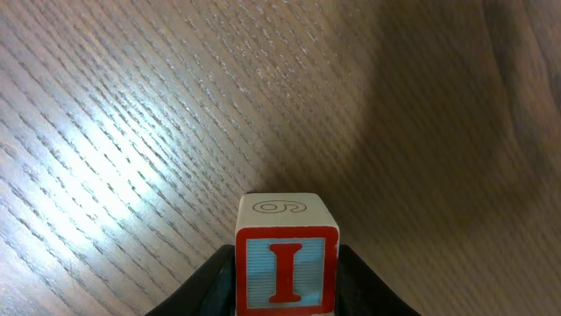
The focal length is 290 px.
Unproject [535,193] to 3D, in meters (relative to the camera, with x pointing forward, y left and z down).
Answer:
(0.120, -0.108, 0.015)

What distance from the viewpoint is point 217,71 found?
0.320 ft

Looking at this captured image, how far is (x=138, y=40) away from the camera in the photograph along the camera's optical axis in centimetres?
9.3

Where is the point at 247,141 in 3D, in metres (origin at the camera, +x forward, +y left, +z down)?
(0.104, 0.013, -0.006)

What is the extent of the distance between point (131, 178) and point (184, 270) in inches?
1.61

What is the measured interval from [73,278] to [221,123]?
8.2 centimetres

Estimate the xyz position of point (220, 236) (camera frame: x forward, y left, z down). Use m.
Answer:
(0.110, 0.024, 0.030)

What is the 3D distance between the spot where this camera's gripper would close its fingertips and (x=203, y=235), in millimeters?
33

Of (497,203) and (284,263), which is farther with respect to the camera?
(497,203)

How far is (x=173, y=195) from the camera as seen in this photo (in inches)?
4.12

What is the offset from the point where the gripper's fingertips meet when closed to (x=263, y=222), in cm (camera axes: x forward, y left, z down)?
(-1.3, 0.5, -1.5)

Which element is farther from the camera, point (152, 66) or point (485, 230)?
point (485, 230)

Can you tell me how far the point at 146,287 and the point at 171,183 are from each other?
0.144ft

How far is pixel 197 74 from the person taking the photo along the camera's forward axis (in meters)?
0.10

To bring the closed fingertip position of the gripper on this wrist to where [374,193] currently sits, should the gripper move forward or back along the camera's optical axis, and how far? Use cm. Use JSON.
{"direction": "forward", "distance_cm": 1.7}

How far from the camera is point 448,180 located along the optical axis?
0.376ft

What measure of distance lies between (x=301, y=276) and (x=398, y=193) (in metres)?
0.06

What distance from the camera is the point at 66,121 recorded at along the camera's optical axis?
0.10 metres

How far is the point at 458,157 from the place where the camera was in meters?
0.11

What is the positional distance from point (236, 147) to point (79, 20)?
0.06 metres

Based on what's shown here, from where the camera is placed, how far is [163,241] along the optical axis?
108 millimetres

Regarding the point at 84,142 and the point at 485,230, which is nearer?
the point at 84,142

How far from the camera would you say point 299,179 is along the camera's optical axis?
0.11 metres

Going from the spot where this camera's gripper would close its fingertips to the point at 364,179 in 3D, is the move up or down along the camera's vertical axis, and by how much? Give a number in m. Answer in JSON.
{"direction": "up", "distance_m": 0.025}

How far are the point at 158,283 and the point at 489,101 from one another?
148 mm
